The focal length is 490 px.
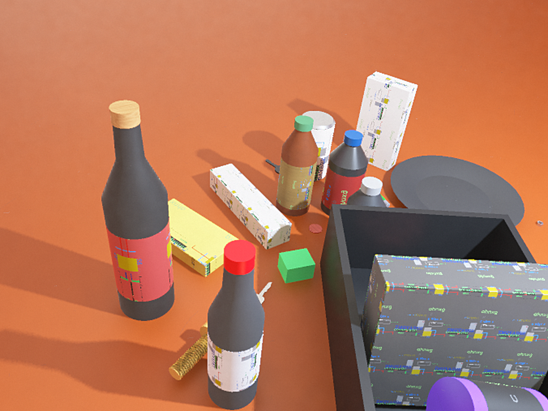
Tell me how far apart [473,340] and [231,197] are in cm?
45.5

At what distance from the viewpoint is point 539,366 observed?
1.828 ft

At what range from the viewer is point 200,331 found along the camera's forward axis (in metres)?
0.634

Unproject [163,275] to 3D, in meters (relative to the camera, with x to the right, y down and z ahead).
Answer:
(-0.143, 0.090, 0.629)

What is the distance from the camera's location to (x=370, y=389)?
0.476 metres

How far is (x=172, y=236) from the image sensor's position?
2.502ft

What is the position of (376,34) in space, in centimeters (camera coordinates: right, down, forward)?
(34.4, -57.5, 165.9)

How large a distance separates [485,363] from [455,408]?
14.3 centimetres

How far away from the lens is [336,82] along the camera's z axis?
132.8 centimetres

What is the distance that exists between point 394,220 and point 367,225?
0.039 metres

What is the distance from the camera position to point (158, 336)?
644 mm

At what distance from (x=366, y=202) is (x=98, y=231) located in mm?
431

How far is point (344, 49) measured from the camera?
5.015 ft

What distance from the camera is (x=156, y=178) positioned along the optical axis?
1.842ft

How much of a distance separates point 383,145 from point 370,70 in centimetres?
51.5

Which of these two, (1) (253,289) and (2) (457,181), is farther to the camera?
(2) (457,181)

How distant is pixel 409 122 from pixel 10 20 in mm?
1224

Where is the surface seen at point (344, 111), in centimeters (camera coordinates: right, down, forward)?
(17.2, -22.9, 119.7)

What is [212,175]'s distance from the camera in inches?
34.86
